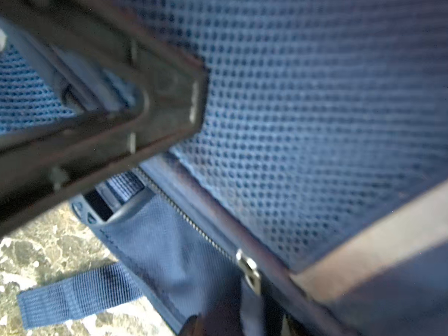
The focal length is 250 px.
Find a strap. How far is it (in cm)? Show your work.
Position in the image: (95, 291)
Opposite edges: (71, 276), (84, 316)
Apparent size = √((84 - 71)² + (316 - 276)²) = 42 px
Physical size ≈ 2.6 cm
Depth = focal length × physical size / apparent size = 250 × 2.6 / 42 = 15.5 cm
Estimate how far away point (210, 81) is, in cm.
5.7
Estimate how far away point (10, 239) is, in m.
0.190
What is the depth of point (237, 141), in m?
0.061
